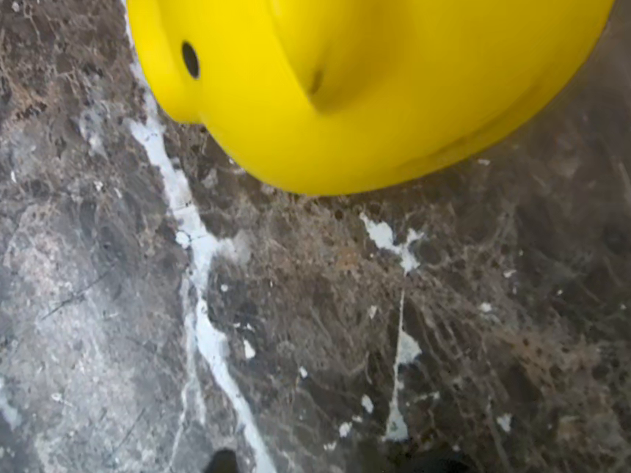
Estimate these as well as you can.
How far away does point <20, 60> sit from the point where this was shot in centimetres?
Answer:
Close to 17.9cm.
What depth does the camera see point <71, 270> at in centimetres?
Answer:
Looks like 17.0cm.
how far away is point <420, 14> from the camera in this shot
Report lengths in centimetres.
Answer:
I'd say 8.5cm.
